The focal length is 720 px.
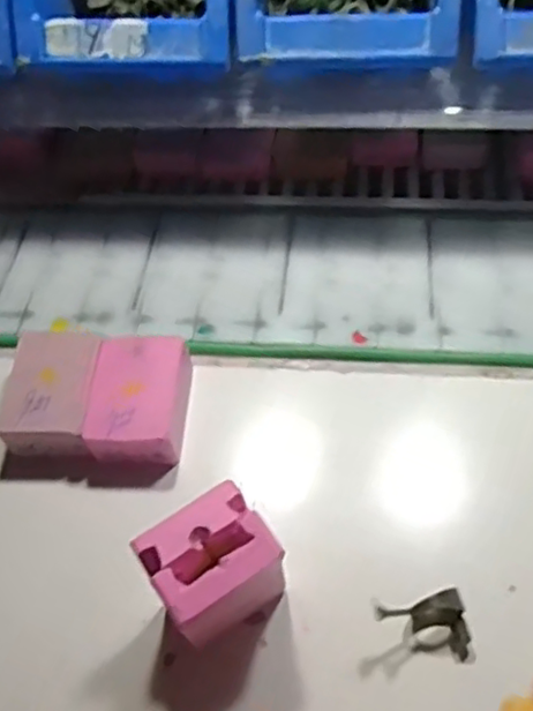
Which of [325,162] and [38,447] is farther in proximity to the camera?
[325,162]

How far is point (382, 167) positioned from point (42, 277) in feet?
0.85

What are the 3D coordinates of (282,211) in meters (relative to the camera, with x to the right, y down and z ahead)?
(0.011, -0.104, 0.519)

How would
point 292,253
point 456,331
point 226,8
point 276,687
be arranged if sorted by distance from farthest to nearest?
point 292,253 > point 456,331 > point 226,8 > point 276,687

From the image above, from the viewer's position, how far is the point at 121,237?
51.6 centimetres

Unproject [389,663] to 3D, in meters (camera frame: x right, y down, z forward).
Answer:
(0.059, 0.147, 0.351)

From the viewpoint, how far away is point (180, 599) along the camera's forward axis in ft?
1.00

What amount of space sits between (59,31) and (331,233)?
21.2 cm

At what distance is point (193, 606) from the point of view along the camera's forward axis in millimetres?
304

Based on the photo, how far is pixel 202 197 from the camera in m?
0.54

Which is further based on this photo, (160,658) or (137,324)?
(137,324)

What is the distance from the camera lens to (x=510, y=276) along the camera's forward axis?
46.6cm

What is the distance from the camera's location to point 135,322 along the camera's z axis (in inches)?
18.43

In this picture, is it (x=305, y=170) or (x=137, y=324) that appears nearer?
(x=137, y=324)

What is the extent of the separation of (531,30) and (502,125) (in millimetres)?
53

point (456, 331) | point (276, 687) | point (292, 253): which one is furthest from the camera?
point (292, 253)

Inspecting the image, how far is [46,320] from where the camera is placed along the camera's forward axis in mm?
473

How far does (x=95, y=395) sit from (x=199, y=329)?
0.08 m

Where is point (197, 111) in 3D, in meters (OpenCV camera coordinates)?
(-0.041, -0.147, 0.430)

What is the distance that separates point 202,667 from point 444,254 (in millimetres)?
292

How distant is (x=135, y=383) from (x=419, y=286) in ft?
0.63

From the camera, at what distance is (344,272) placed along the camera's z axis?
48.1cm

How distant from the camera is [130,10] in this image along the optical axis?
0.42 meters
